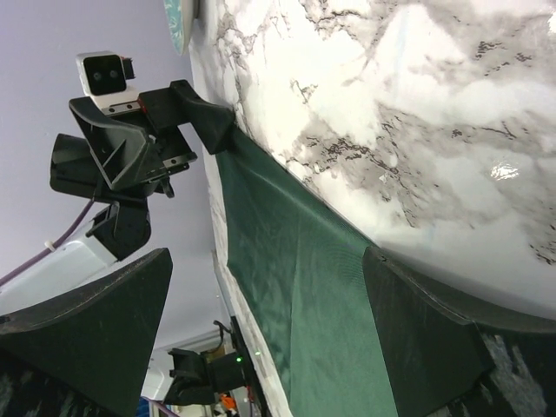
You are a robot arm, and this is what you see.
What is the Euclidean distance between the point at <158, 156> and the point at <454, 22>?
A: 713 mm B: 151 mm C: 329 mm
C
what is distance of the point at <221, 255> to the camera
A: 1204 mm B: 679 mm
B
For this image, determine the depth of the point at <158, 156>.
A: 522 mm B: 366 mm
B
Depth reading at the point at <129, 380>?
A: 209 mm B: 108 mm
B
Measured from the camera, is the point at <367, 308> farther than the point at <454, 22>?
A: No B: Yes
B
